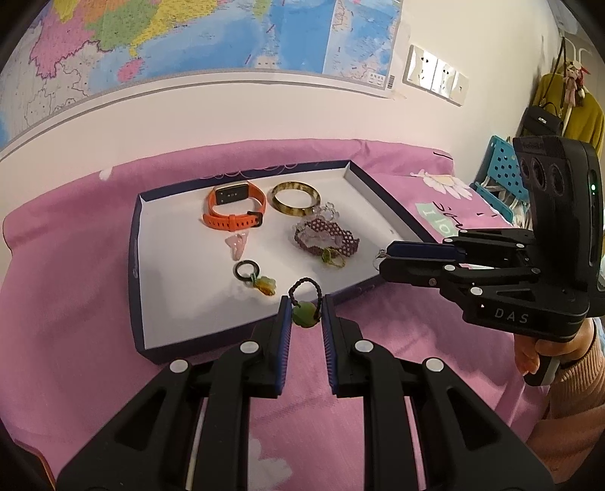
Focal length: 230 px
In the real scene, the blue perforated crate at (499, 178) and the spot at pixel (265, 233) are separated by 916 millimeters, point to point.
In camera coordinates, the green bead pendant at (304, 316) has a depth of 121 millimeters.
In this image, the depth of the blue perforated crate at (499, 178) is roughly 634 millimeters.
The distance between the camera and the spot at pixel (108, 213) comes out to 234 millimeters.
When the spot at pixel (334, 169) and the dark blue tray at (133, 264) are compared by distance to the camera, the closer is the dark blue tray at (133, 264).
